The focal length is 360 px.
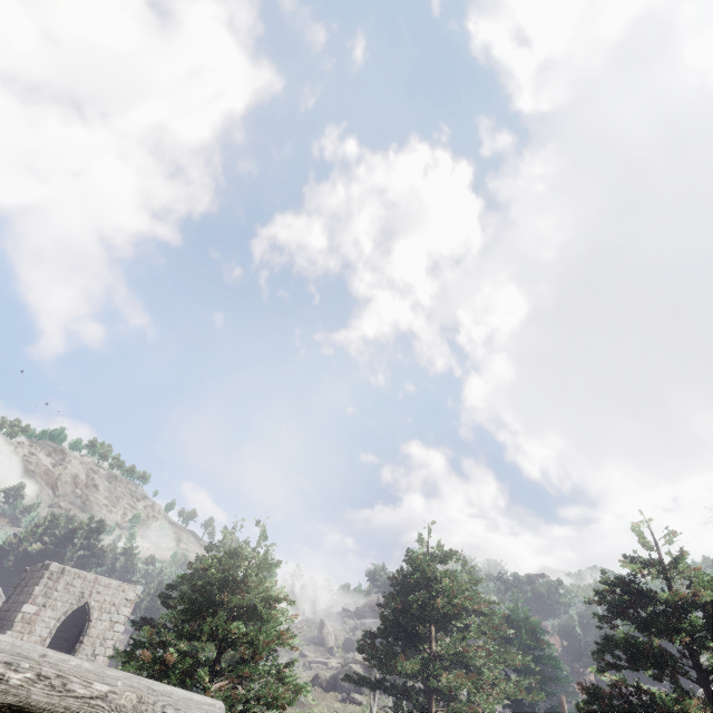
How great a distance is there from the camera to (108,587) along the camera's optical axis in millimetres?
23344

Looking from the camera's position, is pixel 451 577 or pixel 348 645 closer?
pixel 451 577

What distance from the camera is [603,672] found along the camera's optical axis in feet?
37.3

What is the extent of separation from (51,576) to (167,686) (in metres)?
25.9

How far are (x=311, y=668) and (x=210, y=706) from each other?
2463 inches

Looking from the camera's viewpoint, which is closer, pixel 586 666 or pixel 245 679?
pixel 245 679

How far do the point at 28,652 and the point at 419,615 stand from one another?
59.9ft

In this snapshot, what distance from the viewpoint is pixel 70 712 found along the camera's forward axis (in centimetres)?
313

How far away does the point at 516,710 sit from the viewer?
76.6 feet

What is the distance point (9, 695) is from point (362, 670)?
4888 centimetres

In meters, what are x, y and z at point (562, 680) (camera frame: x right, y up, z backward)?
(13.95, -21.97, -24.20)

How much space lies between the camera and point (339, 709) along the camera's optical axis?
3281 cm

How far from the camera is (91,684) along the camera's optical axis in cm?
328

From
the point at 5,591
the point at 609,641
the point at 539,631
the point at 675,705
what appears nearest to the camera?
the point at 675,705

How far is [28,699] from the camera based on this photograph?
2977 millimetres

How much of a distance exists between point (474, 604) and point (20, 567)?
64.8m

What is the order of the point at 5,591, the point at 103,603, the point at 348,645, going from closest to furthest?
the point at 103,603 → the point at 5,591 → the point at 348,645

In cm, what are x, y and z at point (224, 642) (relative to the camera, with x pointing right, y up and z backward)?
(-396, -857, -1069)

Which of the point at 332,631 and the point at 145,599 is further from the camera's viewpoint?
the point at 332,631

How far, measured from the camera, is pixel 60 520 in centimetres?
5122

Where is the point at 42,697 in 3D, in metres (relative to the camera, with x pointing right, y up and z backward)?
(-2.67, -2.90, -3.03)

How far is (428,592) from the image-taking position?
17.6 metres

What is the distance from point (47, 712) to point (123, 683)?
0.58m
